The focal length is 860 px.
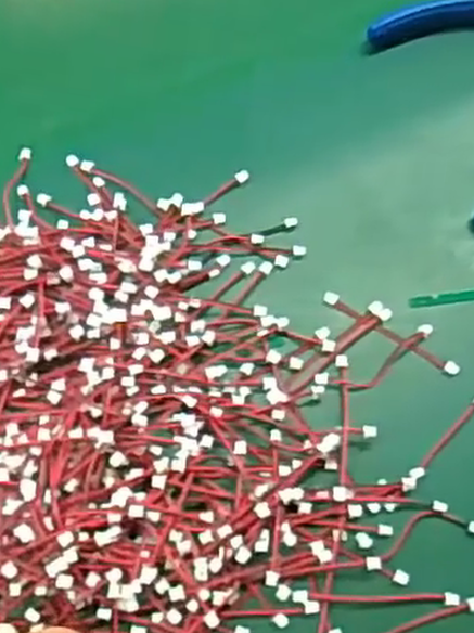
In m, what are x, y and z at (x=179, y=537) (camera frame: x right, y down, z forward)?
(-0.020, 0.078, 0.298)

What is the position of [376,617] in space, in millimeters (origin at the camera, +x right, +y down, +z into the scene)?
(49, 106, 295)

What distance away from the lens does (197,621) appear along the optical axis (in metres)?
0.290

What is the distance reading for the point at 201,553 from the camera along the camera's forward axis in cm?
29.6

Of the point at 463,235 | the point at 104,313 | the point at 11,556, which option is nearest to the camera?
the point at 11,556

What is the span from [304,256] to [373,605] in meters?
0.137

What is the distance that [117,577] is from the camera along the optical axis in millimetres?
290

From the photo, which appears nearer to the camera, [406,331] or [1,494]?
[1,494]

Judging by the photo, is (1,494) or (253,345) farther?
(253,345)

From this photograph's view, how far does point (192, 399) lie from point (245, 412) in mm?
21

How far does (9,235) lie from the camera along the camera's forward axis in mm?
343

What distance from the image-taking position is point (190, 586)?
291 mm

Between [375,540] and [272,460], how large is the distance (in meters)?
0.047

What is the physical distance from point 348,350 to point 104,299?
0.314ft

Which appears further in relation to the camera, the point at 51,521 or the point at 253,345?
the point at 253,345

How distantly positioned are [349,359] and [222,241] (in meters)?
0.070

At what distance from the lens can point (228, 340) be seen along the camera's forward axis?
334mm

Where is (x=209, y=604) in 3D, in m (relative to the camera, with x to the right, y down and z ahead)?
(-0.009, 0.099, 0.289)

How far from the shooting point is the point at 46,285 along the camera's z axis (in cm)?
32.8

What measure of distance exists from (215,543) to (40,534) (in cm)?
6.1

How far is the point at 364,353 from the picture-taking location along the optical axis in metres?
0.331

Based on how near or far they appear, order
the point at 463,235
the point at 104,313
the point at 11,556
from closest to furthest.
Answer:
the point at 11,556
the point at 104,313
the point at 463,235

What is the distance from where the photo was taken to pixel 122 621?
288 millimetres
